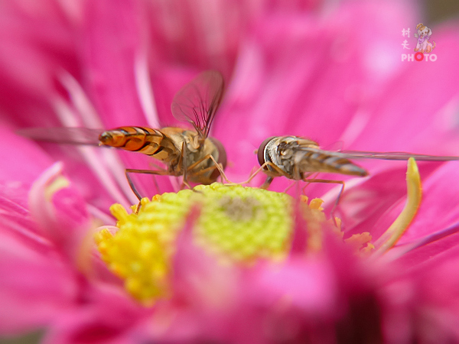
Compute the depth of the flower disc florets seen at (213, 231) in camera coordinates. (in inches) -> 2.0 in
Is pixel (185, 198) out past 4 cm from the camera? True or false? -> True
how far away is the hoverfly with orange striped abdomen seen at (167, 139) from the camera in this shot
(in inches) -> 2.2 in
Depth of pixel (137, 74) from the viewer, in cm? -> 6.7 cm
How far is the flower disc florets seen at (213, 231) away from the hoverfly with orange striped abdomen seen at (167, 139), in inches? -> 0.4 in
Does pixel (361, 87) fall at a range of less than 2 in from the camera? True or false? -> False
